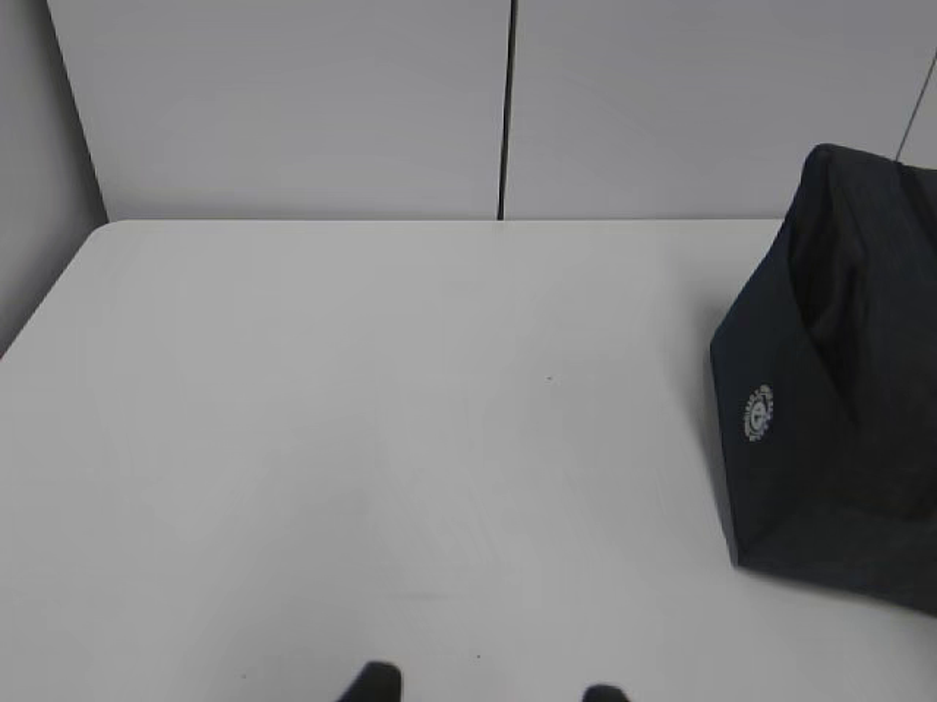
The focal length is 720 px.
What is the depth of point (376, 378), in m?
0.53
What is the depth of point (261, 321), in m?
0.58
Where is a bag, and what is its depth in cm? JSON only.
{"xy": [824, 347], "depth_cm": 37.0}
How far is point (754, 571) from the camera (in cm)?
40.7
